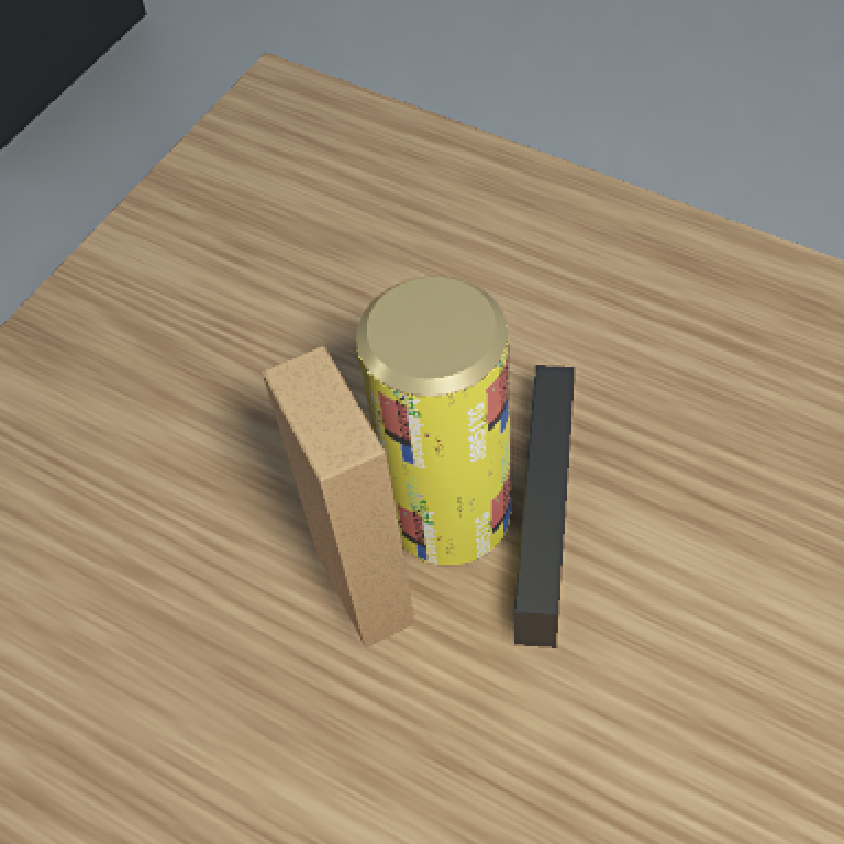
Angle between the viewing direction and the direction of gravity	34°
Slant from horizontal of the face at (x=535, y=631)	90°
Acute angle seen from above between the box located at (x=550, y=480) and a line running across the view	83°
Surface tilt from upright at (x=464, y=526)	0°
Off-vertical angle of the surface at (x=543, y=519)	90°
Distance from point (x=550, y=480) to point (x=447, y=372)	4.3 inches
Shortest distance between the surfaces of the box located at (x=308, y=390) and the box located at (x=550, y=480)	1.6 inches
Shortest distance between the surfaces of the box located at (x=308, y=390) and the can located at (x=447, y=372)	0.4 inches
